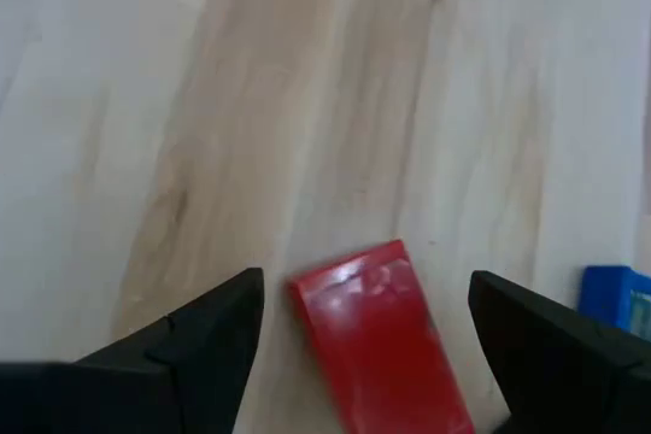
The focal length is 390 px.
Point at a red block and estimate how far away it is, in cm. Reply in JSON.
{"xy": [376, 332], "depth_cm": 11.1}
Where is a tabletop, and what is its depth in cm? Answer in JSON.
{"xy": [127, 144], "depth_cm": 11.6}
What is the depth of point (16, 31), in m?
0.11
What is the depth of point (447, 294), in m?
0.13
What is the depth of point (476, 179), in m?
0.14
